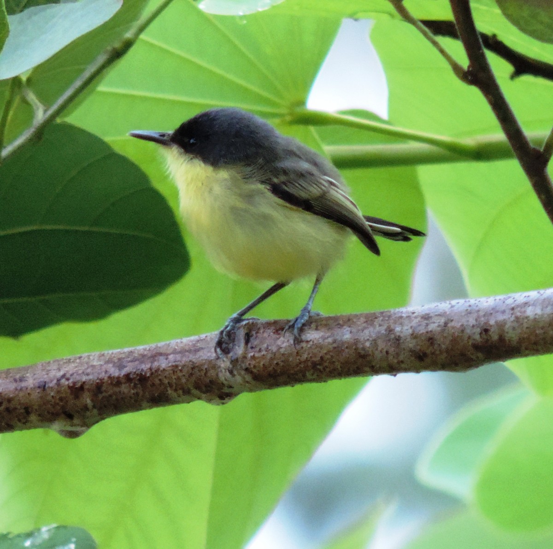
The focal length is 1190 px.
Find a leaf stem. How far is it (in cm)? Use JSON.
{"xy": [379, 129], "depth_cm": 32.7}
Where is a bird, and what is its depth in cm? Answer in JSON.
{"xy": [263, 204], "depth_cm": 35.0}
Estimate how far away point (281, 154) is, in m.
0.363
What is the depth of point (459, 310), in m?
0.272
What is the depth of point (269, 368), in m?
0.293
